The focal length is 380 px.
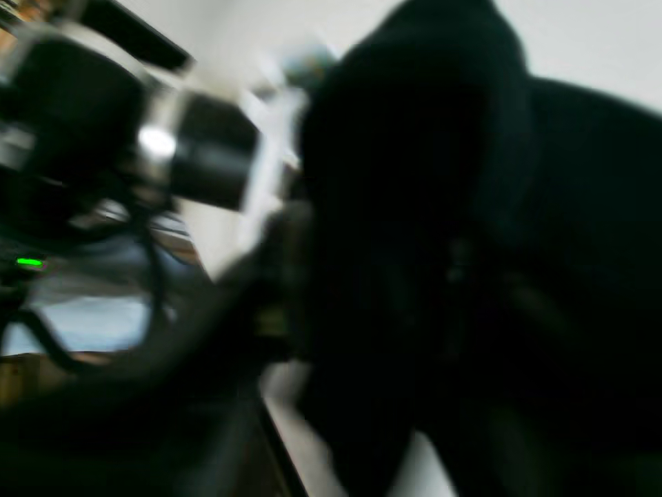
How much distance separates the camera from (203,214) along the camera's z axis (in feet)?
1.50

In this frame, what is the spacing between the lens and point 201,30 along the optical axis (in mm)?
616

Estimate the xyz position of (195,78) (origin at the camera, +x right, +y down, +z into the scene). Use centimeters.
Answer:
(-19.6, -25.0, 57.9)

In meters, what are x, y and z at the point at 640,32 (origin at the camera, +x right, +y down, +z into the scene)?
(0.181, -0.126, 0.200)

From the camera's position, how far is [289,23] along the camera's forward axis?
45.6 centimetres

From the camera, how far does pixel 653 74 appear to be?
0.625ft

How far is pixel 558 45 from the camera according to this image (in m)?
0.23

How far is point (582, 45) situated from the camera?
0.22 metres

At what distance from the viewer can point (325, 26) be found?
1.338 ft

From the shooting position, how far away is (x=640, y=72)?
195 mm

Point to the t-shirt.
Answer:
[551, 275]
